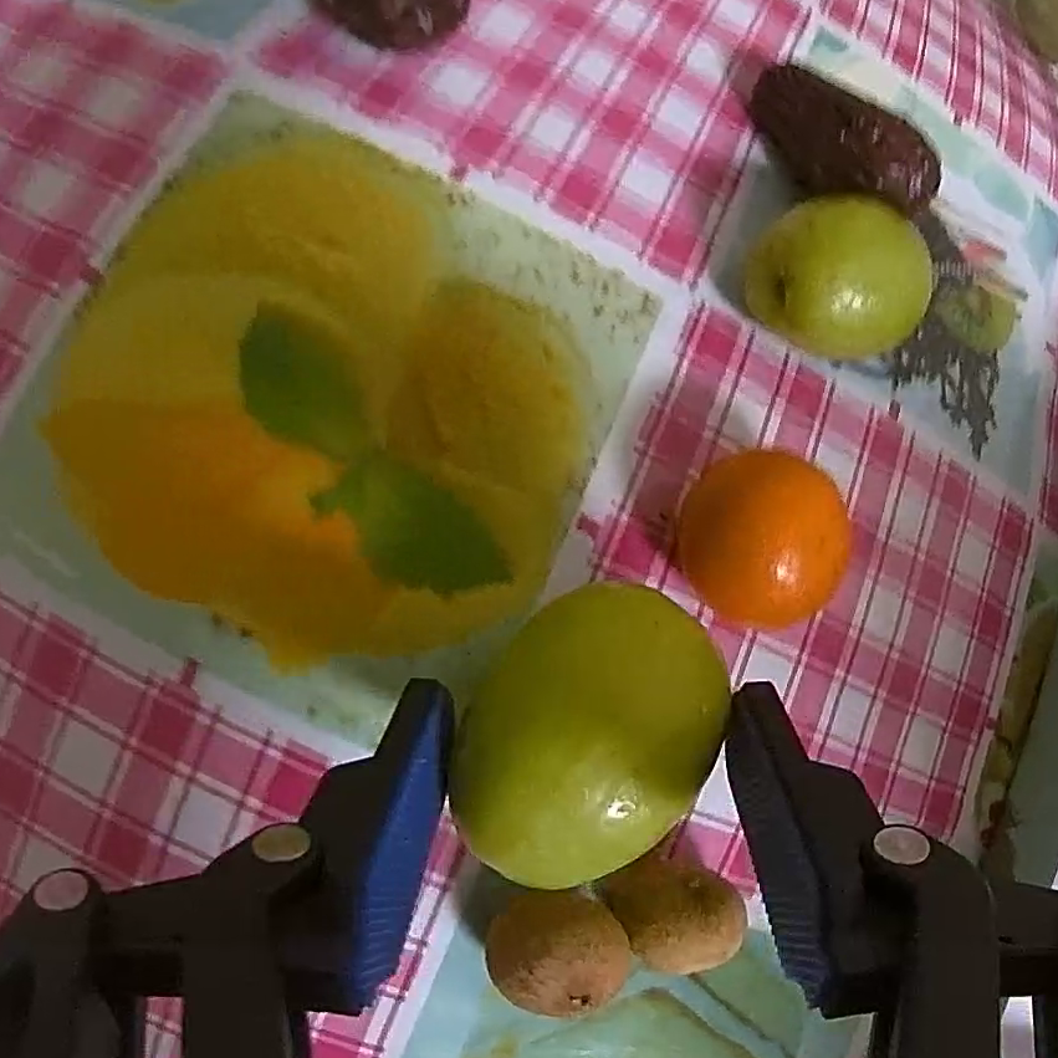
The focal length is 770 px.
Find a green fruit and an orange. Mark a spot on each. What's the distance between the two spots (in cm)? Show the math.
Green fruit: at (584, 747), depth ≈ 9.9 cm
Orange: at (765, 527), depth ≈ 13.6 cm
Offset in the image plane ≈ 4.3 cm
Depth offset = 13.6 − 9.9 = 3.7 cm
Distance = √(offset in the image plane² + depth offset²) = √(4.3² + 3.7²) = 5.7 cm
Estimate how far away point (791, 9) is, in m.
0.201
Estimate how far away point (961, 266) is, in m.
0.206
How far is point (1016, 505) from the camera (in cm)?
19.6
